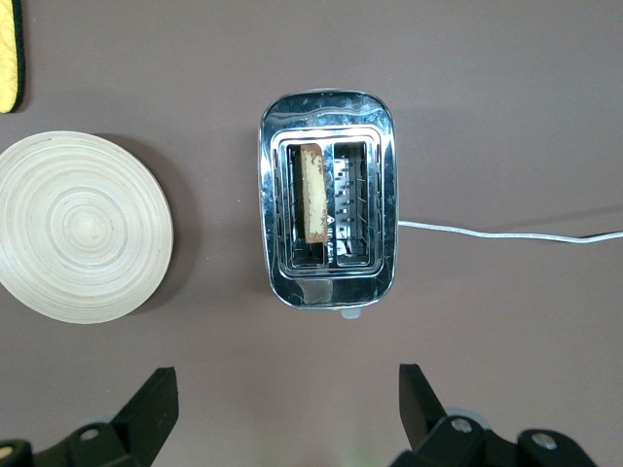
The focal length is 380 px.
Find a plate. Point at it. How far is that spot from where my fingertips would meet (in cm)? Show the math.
Where the fingertips would meet: pixel (288, 372), depth ~ 16.4 cm
Plate: pixel (88, 226), depth ~ 60.7 cm
Forward = object depth - fingertip depth = 60.7 - 16.4 = 44.3 cm
Right of the fingertips ~ -35.6 cm
Down from the fingertips ~ -7.4 cm
Total distance = sqrt(forward**2 + right**2 + down**2) = sqrt(44.3**2 + (-35.6)**2 + (-7.4)**2) = 57.3 cm
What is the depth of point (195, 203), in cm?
60.9
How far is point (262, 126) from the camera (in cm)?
41.0
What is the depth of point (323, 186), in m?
0.389
